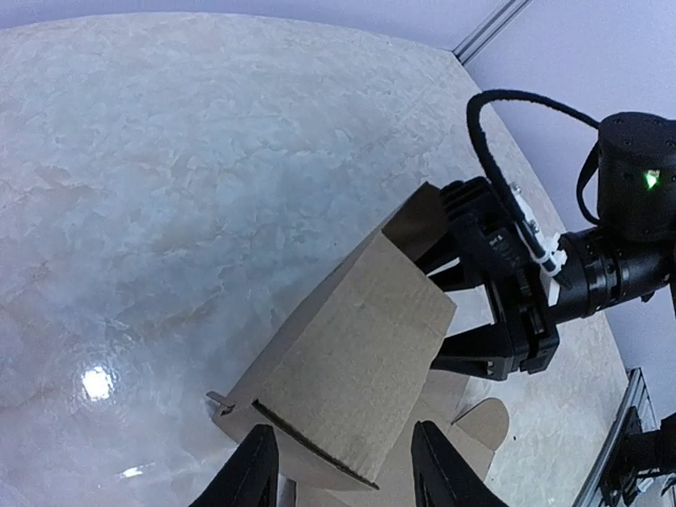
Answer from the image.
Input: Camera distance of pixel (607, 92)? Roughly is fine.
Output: approx. 49 cm
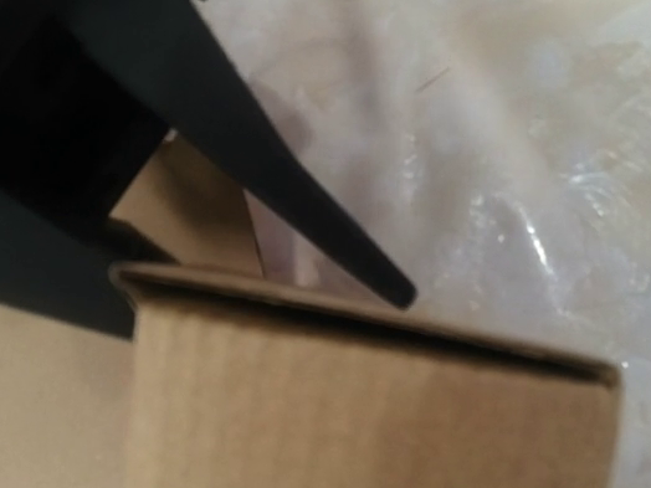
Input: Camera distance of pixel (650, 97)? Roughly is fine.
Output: approx. 16 cm
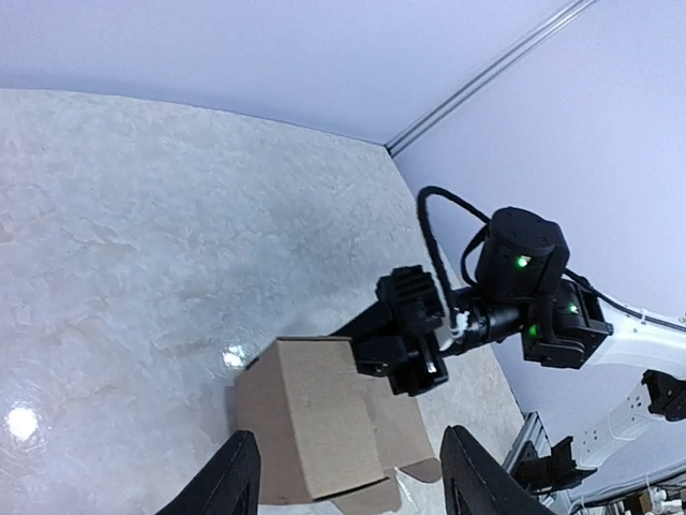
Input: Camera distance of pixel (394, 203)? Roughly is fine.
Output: approx. 75 cm
